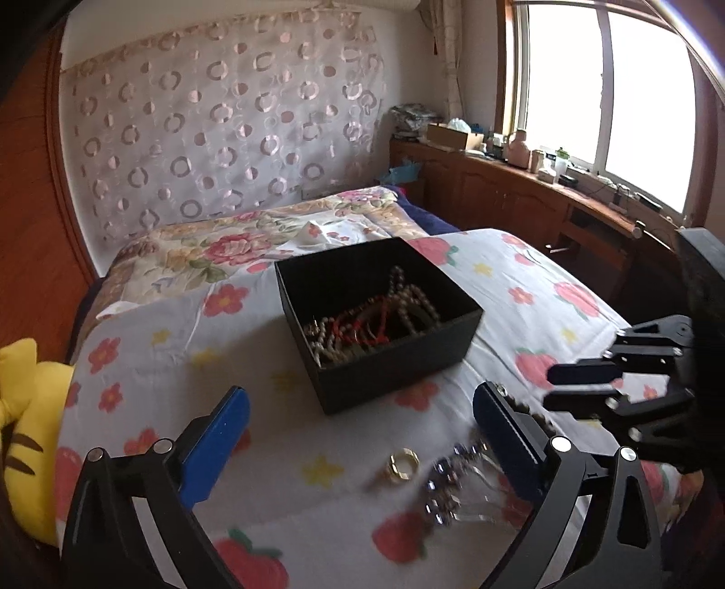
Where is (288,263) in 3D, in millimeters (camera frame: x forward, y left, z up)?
(236, 64, 40)

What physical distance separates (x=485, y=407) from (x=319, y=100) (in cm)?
209.6

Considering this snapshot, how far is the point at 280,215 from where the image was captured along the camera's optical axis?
1.157 meters

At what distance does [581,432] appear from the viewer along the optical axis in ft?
0.522

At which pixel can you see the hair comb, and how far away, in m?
(441, 468), 0.147 m

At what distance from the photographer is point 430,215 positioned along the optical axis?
1164 millimetres

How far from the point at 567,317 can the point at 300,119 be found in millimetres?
1978

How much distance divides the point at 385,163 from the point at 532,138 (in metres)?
1.190

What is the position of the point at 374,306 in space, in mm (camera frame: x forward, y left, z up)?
(243, -11, 2)

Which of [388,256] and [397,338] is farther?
[388,256]

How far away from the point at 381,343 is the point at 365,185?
211.4 cm

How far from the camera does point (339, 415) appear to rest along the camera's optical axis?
18.7 centimetres

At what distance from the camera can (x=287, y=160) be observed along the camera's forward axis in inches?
68.26

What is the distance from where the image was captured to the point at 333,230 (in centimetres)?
104.2

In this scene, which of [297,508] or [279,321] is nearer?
[297,508]

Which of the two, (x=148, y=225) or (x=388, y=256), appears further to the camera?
(x=148, y=225)

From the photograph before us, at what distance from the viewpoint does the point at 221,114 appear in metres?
1.310

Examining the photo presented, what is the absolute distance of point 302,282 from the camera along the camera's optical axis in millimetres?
249
